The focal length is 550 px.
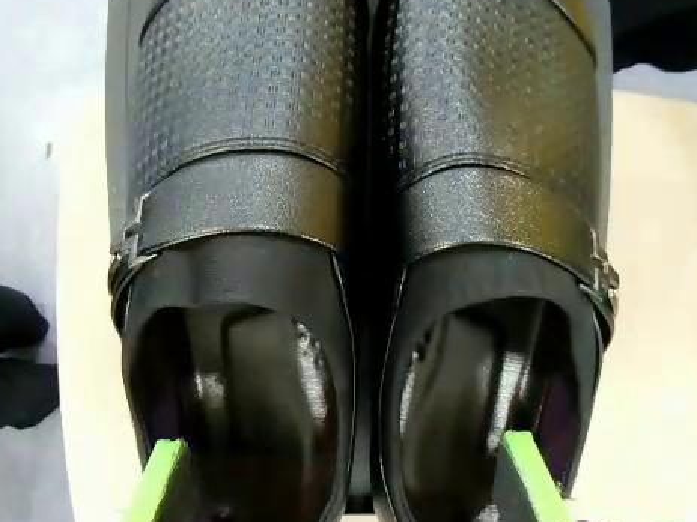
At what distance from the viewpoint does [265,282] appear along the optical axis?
12.4 centimetres

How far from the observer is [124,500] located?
0.968 feet

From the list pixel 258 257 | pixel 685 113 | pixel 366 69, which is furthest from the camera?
pixel 685 113

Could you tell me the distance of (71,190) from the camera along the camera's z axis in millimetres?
313

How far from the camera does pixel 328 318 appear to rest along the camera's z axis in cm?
12.7

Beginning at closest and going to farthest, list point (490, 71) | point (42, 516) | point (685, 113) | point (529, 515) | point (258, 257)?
point (529, 515)
point (258, 257)
point (490, 71)
point (685, 113)
point (42, 516)

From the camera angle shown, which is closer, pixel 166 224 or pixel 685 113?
pixel 166 224

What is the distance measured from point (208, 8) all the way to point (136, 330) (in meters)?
0.099

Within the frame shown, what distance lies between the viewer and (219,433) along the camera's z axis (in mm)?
147

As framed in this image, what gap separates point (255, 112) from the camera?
0.470 feet

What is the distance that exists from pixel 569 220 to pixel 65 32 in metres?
1.438

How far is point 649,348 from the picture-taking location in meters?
0.309

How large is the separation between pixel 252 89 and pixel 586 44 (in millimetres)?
111

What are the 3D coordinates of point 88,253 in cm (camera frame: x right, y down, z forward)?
(-16.1, -0.7, 31.1)

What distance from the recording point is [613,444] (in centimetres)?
30.3

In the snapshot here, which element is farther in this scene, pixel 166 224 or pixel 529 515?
pixel 166 224

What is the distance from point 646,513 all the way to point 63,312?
403 mm

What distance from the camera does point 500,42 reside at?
0.148 m

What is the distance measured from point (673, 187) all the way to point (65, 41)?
4.529 feet

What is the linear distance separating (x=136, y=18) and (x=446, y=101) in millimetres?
134

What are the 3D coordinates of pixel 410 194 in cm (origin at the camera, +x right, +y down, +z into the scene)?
(1.6, -1.8, 14.4)

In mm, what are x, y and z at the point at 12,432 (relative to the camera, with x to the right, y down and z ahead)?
(-868, 428, 1170)

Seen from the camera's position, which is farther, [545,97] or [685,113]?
[685,113]
